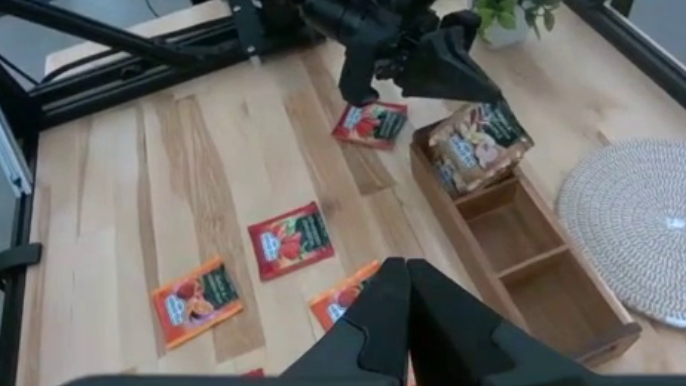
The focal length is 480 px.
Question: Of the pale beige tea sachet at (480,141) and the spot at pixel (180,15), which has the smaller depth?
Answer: Closer: the pale beige tea sachet at (480,141)

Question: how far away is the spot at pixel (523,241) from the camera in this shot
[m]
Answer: 0.434 metres, roughly.

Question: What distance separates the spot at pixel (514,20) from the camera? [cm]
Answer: 50.1 centimetres.

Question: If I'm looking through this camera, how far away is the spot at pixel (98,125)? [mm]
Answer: It's roughly 643 millimetres from the lens.

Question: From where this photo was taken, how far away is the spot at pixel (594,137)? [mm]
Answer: Its depth is about 497 millimetres.

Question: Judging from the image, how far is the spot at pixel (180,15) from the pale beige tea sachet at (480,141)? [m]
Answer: Somewhere around 0.558 metres.

